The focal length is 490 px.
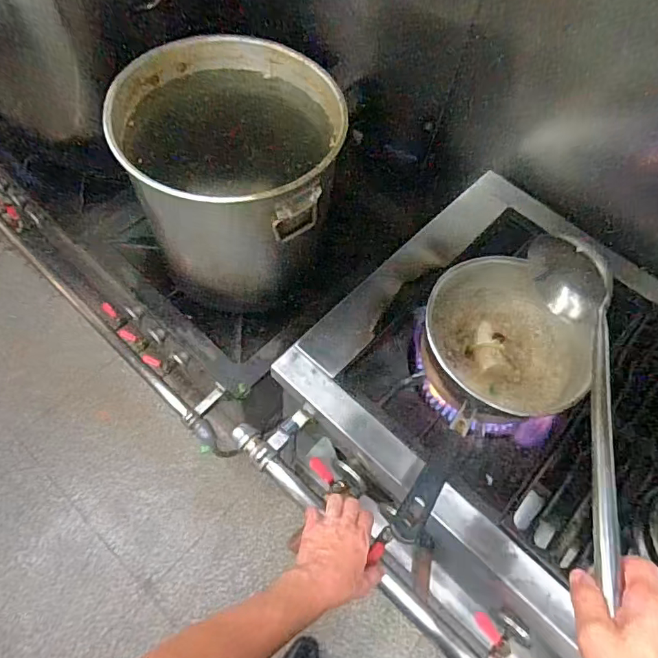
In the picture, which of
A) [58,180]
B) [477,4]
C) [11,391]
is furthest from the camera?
[11,391]

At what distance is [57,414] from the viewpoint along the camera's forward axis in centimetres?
145.3

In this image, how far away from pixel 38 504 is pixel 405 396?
1.158 metres

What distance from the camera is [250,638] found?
45.2 cm

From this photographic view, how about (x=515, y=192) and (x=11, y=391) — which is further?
(x=11, y=391)

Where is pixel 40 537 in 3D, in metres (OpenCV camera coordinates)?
(-0.768, 0.554, 1.305)

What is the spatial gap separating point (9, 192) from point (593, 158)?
1497 millimetres

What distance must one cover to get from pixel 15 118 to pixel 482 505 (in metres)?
1.415

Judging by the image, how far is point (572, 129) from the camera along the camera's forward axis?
3.390 feet

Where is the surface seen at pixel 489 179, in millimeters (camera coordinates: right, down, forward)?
(308, -286, 938)

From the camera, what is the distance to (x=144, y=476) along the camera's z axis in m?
1.367

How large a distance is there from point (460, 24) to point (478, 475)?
946mm

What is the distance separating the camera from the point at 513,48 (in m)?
1.045

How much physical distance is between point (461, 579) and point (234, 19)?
1227 millimetres

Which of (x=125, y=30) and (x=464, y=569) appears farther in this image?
(x=125, y=30)

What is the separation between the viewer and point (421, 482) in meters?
0.682

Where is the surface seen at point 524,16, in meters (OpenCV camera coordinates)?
(0.399, -0.639, 1.002)

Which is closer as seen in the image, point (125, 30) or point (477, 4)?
point (477, 4)

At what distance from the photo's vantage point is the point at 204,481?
137.5 centimetres

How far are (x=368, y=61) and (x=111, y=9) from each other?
589 millimetres

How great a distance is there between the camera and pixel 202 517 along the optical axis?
1341 mm

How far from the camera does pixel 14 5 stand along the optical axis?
1.021 meters

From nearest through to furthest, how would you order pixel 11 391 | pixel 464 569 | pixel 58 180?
pixel 464 569 → pixel 58 180 → pixel 11 391
